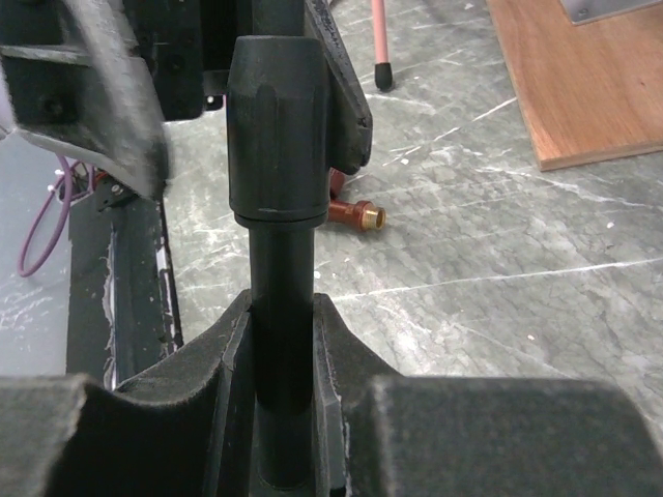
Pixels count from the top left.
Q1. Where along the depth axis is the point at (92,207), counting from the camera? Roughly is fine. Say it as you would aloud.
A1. Five hundred forty-eight millimetres

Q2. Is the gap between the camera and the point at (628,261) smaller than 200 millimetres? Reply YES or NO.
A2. NO

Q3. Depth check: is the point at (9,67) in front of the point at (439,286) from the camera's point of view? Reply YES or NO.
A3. YES

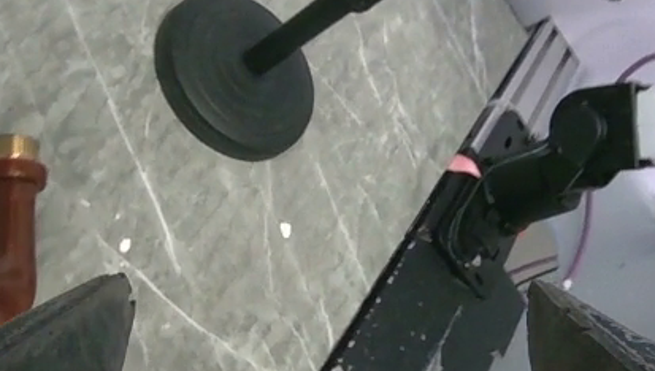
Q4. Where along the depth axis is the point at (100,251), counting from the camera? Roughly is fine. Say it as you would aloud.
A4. Three hundred forty-four millimetres

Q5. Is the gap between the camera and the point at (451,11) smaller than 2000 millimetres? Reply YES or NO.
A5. YES

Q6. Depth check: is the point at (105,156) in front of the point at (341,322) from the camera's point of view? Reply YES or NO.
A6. YES

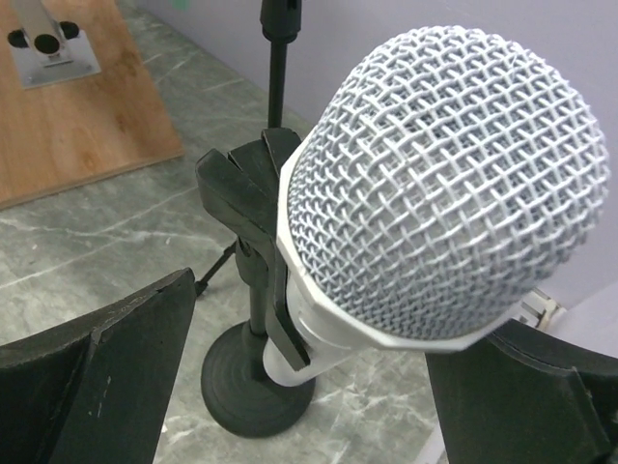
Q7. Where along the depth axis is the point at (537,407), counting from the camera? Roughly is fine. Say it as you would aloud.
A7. Sixty-seven millimetres

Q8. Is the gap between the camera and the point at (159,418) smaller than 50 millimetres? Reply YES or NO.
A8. NO

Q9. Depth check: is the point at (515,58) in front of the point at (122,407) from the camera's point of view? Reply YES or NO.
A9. YES

